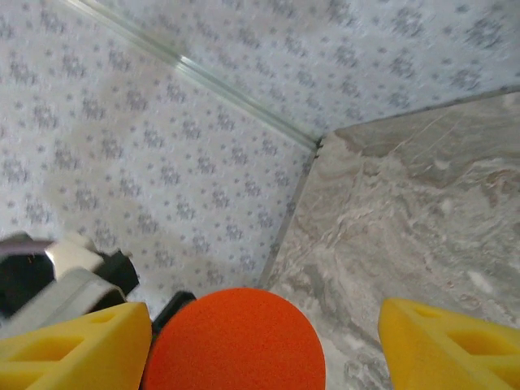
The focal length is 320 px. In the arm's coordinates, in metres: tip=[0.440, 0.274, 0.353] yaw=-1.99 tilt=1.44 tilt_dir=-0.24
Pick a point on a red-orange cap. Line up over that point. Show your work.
Red-orange cap: pixel (237, 339)
Spot straight below the gripper: (276, 319)
Gap right in the image ≈ -0.009 m
Gap up in the image ≈ -0.005 m
Image right, in the arm's axes = (cos(yaw), sin(yaw)) = (cos(-1.99), sin(-1.99)) = (-0.407, -0.913)
Image up, in the arm's axes = (-sin(yaw), cos(yaw)) = (0.913, -0.407)
Move = gap right × image right + gap up × image up = -0.009 × (-0.407, -0.913) + (-0.005) × (0.913, -0.407) = (-0.001, 0.010) m
Target = tip + move = (0.440, 0.274) + (-0.001, 0.010) = (0.439, 0.284) m
Distance to move = √((-0.001)² + 0.010²) = 0.010 m
Already lined up (within 0.02 m)? 0.010 < 0.02, so yes
